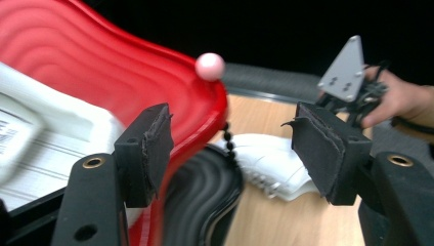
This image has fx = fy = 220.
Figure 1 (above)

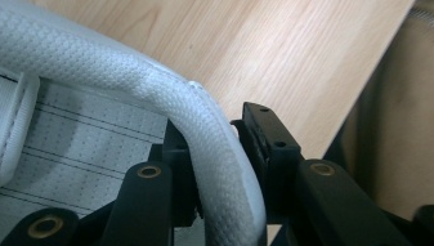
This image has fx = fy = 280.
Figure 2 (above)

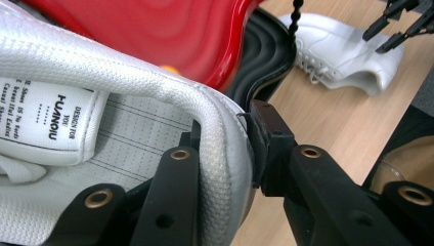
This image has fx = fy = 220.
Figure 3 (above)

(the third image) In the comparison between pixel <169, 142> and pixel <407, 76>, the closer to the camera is pixel <169, 142>.
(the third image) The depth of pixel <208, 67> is 216 millimetres.
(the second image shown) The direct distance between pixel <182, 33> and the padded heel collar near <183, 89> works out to 65 millimetres.
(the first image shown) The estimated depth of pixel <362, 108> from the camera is 328 millimetres.
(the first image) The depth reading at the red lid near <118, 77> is 264 millimetres.
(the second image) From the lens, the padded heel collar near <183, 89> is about 93 millimetres away.
